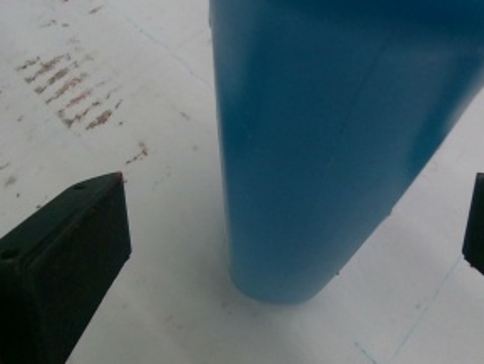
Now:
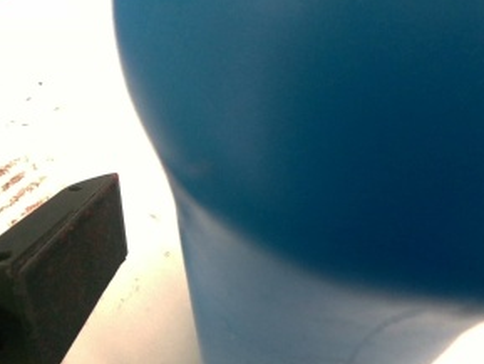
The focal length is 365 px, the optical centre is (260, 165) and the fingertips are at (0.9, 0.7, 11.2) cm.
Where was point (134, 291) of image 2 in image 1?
[166, 176]
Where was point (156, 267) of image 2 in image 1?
[185, 160]
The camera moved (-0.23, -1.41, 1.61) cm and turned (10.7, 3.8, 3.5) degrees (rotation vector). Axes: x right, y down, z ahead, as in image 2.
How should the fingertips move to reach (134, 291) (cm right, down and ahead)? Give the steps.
Match in image 1: (166, 176)
Lens distortion: small
Without the rotation = (166, 176) rotated by (-10.7, -3.8, -3.5) degrees = (140, 253)
Shift in y = 253 - 291 = -38 px
Pixels from centre = 253 - 165 = 88 px
Depth = (focal length * move down - pixels from centre * move ahead) / shift = (365 * (-1.41) - 88 * 1.61) / (-38) = (-514.65 - 141.68) / (-38) = -656.33 / (-38) = 17.3 cm
Right of the camera = (x - centre x) * depth / focal length = (134 - 260) * 17.3 / 365 = -6.0 cm
Down from the camera = (y - centre y) * depth / focal length = (291 - 165) * 17.3 / 365 = 6.0 cm
From the fingertips = (right, down, depth) - fingertips = (-6.0, 6.0, 17.3) - (0.9, 0.7, 11.2) = (-6.9, 5.3, 6.1) cm
Between the fingers? no
